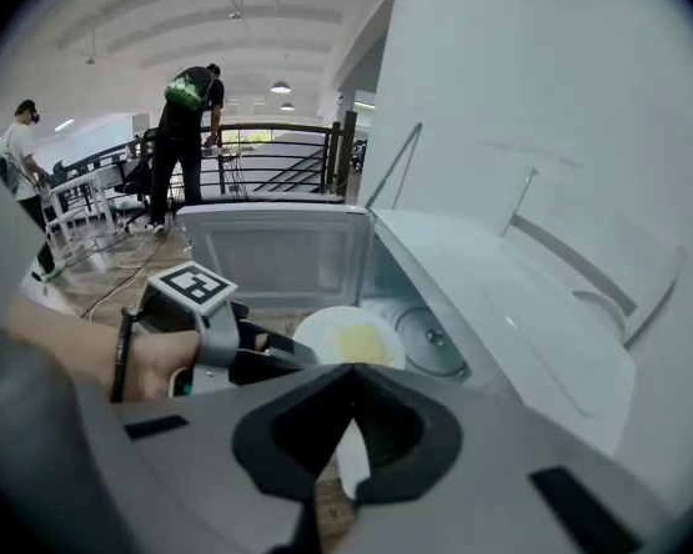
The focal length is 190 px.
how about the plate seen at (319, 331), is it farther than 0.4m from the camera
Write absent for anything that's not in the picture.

No.

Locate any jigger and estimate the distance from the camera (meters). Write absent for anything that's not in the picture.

absent

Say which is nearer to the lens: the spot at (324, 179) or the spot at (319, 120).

The spot at (324, 179), by the look of it.

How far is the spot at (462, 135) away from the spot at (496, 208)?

Around 0.28m.

